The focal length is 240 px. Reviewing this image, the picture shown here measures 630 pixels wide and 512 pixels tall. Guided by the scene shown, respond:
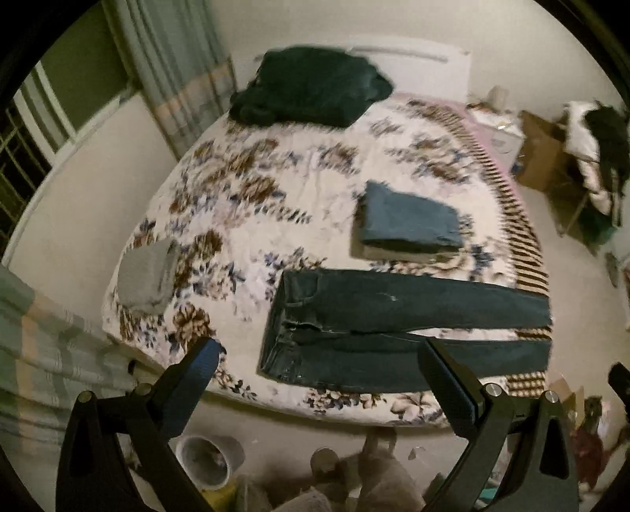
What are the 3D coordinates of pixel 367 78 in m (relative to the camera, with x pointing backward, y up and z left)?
(-1.058, 1.095, -0.288)

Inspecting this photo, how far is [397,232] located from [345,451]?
84.9cm

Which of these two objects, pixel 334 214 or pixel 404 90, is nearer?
pixel 334 214

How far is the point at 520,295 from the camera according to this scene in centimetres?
53.3

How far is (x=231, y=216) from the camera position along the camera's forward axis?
805 millimetres

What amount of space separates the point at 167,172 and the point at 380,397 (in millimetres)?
1517

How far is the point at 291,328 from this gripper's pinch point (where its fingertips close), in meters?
0.494

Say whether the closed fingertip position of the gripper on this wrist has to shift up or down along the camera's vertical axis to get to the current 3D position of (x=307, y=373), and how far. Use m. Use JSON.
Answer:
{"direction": "down", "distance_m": 0.229}

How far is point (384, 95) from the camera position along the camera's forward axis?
1139 mm

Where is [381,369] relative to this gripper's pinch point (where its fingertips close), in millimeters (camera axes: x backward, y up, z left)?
(-407, -216, -156)

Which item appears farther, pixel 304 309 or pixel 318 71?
pixel 318 71

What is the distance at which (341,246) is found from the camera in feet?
2.304

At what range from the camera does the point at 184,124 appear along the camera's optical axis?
106.6 cm

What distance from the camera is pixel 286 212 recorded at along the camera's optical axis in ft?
2.584

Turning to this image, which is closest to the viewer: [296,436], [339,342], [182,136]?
[339,342]

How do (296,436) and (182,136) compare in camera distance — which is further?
(182,136)

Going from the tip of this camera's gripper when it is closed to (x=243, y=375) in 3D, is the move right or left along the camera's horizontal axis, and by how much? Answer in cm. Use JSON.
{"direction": "left", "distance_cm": 19.2}

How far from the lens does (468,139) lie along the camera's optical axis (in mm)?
964

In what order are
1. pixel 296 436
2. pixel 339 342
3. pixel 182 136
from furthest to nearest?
pixel 182 136 → pixel 296 436 → pixel 339 342

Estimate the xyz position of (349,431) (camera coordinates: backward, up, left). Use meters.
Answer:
(-0.798, -0.659, -0.130)

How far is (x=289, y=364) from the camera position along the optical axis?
0.567 m

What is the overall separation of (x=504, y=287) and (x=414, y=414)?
447mm

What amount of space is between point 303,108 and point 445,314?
1085mm

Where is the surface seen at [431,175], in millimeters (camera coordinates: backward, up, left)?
(-828, 360, -452)

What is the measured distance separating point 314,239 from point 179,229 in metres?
0.523

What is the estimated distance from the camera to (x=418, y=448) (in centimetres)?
72.1

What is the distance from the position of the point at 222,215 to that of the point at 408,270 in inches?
25.72
